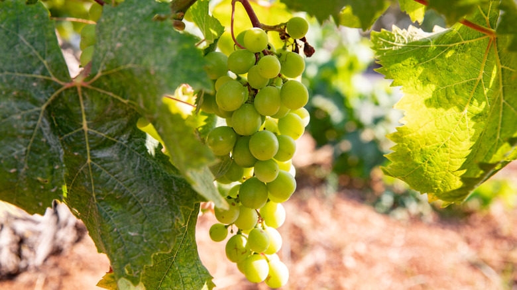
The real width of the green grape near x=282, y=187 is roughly 16 millimetres.
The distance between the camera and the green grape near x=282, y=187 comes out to 256 millimetres.
